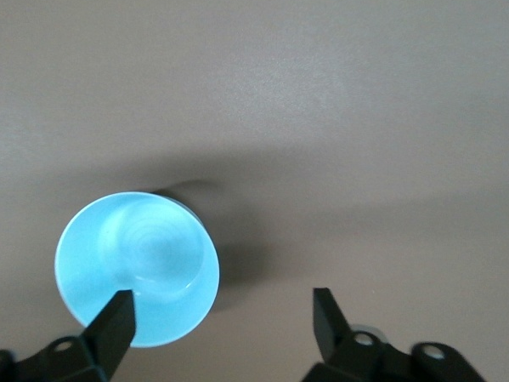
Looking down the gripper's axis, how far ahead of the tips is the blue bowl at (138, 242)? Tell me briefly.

Around 117mm to go.

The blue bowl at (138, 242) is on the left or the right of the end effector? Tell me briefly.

Left, that's it.

